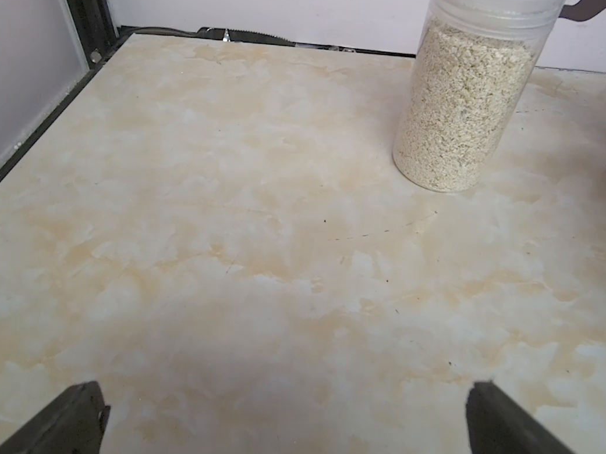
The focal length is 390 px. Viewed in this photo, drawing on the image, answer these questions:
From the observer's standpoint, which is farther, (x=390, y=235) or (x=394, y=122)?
(x=394, y=122)

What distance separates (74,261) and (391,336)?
17.6 centimetres

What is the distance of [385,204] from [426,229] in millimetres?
29

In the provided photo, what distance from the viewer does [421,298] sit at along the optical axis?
218mm

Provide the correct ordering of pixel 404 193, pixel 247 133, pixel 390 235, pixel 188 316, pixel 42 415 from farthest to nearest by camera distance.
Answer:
pixel 247 133, pixel 404 193, pixel 390 235, pixel 188 316, pixel 42 415

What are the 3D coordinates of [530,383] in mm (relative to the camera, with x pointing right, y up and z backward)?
(104, -67, -196)

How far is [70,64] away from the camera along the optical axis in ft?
1.32

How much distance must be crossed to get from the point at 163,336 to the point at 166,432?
40 mm

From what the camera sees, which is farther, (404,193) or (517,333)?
(404,193)

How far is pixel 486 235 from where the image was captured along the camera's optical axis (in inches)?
9.79

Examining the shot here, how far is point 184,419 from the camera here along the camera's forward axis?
6.78 inches

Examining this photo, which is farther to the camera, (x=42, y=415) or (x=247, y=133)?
(x=247, y=133)

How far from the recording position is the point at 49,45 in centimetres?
37.0

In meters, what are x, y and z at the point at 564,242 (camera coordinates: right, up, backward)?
(0.156, -0.007, -0.250)

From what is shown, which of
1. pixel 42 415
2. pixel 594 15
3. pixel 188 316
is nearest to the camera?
pixel 42 415

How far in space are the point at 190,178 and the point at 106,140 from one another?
3.09 inches

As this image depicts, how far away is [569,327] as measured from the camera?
21.5 centimetres

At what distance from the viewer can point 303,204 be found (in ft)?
0.83

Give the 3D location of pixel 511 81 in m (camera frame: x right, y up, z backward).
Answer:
(0.112, 0.075, -0.214)

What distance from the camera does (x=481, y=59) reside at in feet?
0.67

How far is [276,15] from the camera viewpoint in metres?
0.41

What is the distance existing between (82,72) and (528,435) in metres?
0.49

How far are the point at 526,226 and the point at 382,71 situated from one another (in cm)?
18.7
